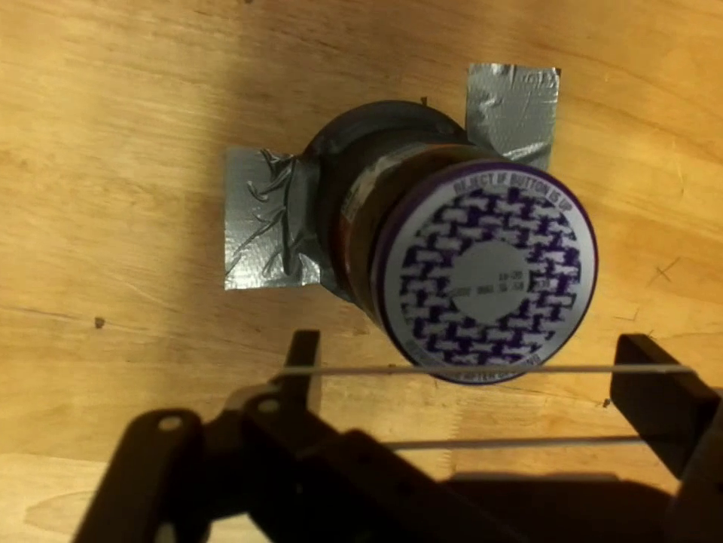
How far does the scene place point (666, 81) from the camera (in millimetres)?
282

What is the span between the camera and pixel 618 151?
0.948 ft

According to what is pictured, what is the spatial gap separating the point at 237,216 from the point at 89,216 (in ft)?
0.21

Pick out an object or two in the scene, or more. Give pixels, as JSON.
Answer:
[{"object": "thin pale rubber band", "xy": [475, 370]}]

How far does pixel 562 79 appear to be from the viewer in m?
0.27

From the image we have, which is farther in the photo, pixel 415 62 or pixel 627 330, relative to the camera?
pixel 627 330

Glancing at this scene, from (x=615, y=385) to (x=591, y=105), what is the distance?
173mm

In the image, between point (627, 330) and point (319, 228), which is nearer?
point (319, 228)

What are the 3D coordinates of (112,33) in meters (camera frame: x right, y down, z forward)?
(-0.106, -0.101, 0.237)

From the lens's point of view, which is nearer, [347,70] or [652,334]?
[347,70]

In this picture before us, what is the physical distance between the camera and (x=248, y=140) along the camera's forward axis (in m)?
0.26

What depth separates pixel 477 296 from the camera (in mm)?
169

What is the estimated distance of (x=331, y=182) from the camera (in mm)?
243

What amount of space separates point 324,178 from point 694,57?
0.20 m

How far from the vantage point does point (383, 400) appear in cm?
30.6

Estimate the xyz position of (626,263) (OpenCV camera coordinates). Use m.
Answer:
(0.148, -0.004, 0.307)

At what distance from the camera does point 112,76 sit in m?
0.24
